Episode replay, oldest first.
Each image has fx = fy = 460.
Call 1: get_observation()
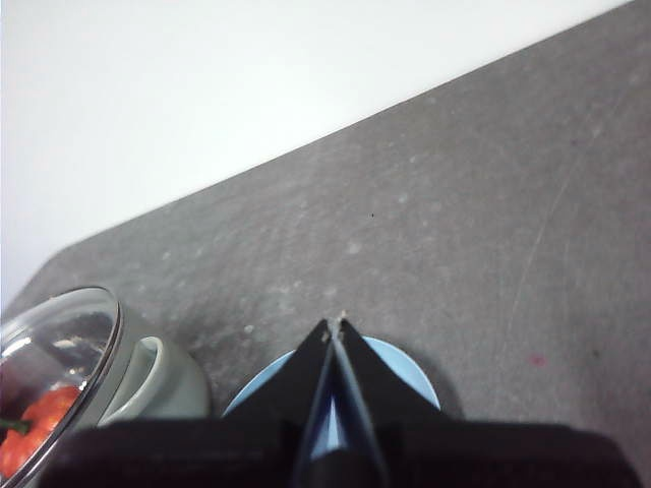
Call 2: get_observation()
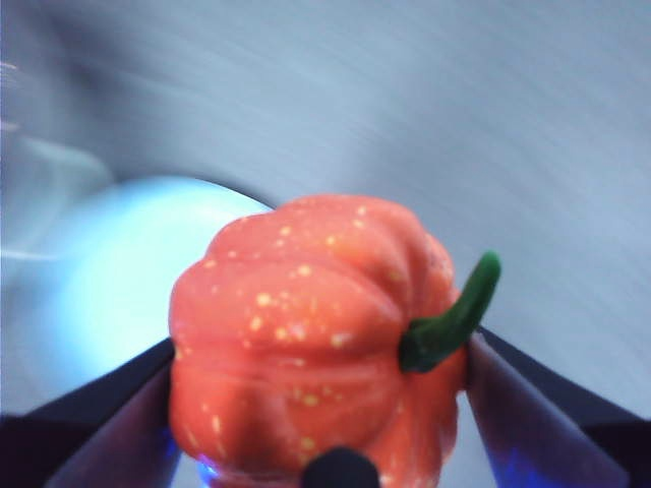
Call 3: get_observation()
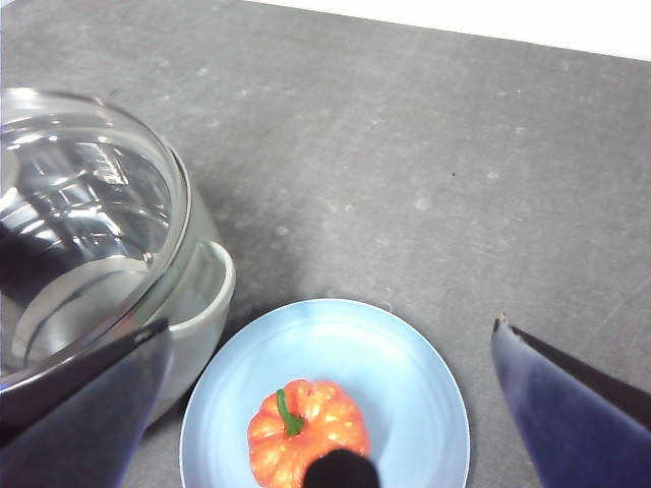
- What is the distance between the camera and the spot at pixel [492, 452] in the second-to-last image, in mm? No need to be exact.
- 118 mm
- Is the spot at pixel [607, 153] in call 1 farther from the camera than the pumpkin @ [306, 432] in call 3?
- Yes
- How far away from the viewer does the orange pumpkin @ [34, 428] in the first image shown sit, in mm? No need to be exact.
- 363 mm
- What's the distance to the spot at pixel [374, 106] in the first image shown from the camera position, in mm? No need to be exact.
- 766 mm
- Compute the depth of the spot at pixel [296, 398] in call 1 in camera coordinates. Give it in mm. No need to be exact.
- 85 mm
